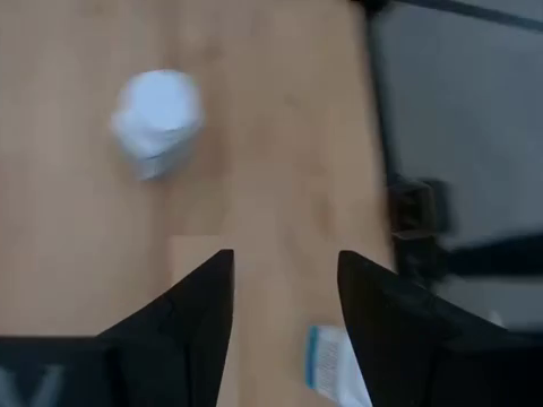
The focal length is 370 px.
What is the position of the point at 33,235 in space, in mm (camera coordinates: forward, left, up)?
(248, 166, -22)

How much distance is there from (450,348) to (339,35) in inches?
14.88

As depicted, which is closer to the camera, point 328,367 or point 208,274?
point 208,274

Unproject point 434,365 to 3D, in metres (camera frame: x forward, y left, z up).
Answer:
(0.061, -0.027, -0.027)

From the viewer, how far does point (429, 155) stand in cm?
135.8

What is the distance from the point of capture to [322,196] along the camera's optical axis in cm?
33.1

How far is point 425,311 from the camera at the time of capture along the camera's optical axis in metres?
0.070

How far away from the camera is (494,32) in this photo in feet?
5.421

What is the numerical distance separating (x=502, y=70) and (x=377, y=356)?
1.892m

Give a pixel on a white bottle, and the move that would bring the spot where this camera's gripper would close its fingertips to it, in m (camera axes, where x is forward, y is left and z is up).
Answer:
(156, 122), offset (0.099, 0.072, 0.067)

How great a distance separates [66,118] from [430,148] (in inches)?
51.79

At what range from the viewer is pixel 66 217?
0.844ft

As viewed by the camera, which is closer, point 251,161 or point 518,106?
point 251,161

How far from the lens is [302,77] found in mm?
352

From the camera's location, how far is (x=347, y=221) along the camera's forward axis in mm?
334

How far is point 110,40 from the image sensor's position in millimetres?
297

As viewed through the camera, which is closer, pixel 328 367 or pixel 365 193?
pixel 328 367

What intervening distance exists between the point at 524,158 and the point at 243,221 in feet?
5.287
